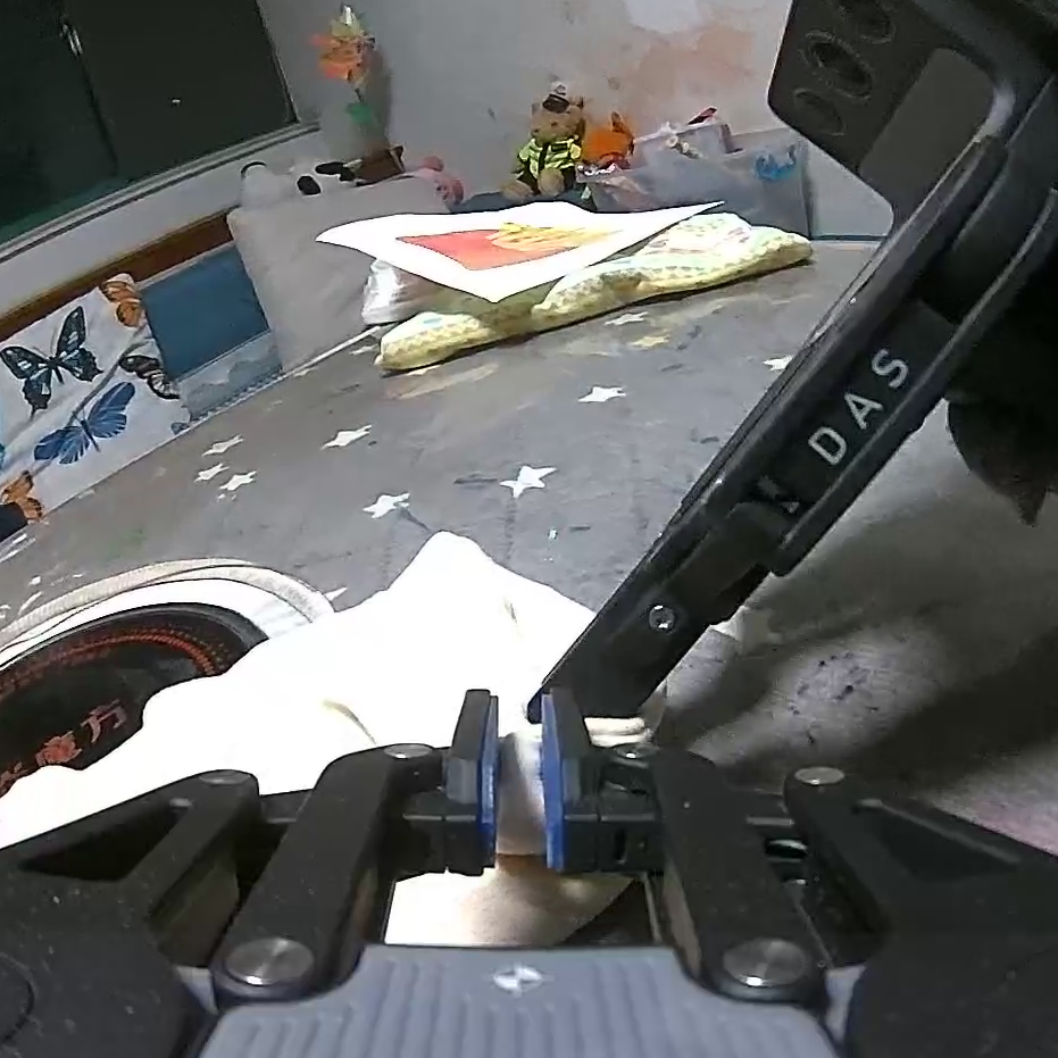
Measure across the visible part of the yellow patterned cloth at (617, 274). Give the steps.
Actual size ~ 29.0 cm
Opposite edges: (381, 340), (781, 230)
Size in the image = sqrt((781 - 381)**2 + (340 - 230)**2) = 415 px
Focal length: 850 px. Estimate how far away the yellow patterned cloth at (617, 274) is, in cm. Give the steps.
Distance = focal length * actual size / size in the image = 850 * 29.0 / 415 = 59.4 cm
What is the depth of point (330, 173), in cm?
213.8
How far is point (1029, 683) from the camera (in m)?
0.18
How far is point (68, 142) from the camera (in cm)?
229.9
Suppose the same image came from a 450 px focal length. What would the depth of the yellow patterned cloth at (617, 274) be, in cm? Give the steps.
Distance = focal length * actual size / size in the image = 450 * 29.0 / 415 = 31.4 cm
